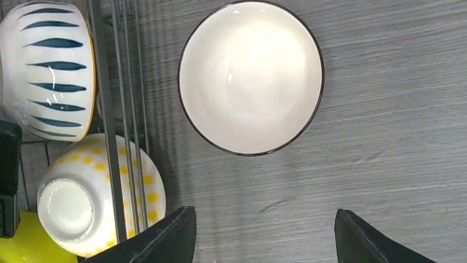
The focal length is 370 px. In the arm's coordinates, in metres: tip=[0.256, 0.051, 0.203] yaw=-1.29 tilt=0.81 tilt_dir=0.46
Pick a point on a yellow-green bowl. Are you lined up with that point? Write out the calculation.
Yellow-green bowl: pixel (18, 259)
Where the gripper would land if lowered straight down: (305, 172)
Gap right in the image ≈ -0.242 m
Gap up in the image ≈ -0.074 m
Image right, in the arm's axes = (cos(yaw), sin(yaw)) = (cos(-1.29), sin(-1.29)) = (0.277, -0.961)
Image up, in the arm's axes = (-sin(yaw), cos(yaw)) = (0.961, 0.277)
Move = gap right × image right + gap up × image up = -0.242 × (0.277, -0.961) + (-0.074) × (0.961, 0.277) = (-0.138, 0.212) m
Goal = tip + move = (0.256, 0.051) + (-0.138, 0.212) = (0.118, 0.263) m
Length of the move = √((-0.138)² + 0.212²) = 0.253 m
Lined up (within 0.02 m)? 0.253 ≥ 0.02, so no
